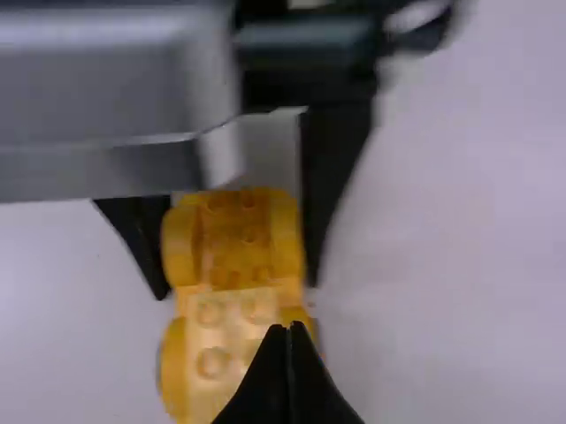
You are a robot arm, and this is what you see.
Prompt: Please estimate the fingertips' distance from the pale brick at x=217, y=354. Reply in plain English.
Response: Estimated at 4.0cm.

